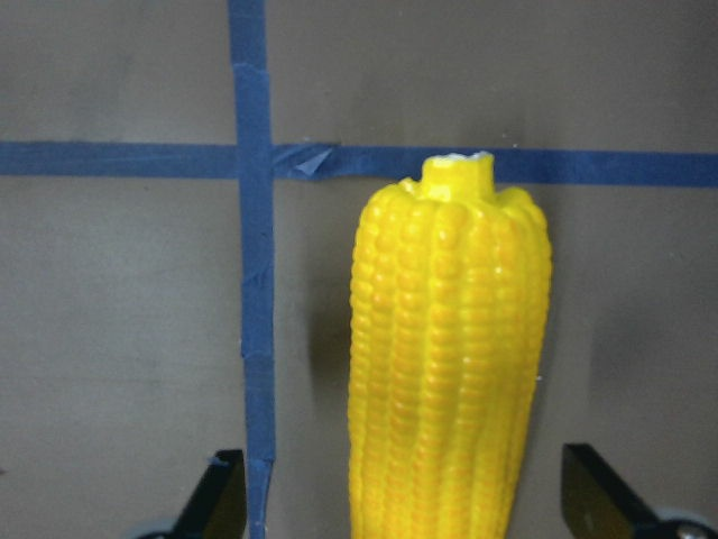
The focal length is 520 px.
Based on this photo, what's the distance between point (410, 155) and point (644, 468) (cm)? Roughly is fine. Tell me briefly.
Point (410, 155) and point (644, 468) sit about 14cm from each other.
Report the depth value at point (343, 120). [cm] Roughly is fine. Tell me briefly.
Relative to the camera, point (343, 120) sits at a depth of 15cm.
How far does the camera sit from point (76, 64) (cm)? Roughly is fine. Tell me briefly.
From where the picture was taken, point (76, 64) is about 15cm away.
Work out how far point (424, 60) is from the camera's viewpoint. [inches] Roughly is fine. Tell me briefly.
The range from the camera to point (424, 60) is 6in.
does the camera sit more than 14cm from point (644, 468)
yes
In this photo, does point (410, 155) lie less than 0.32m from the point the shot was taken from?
yes
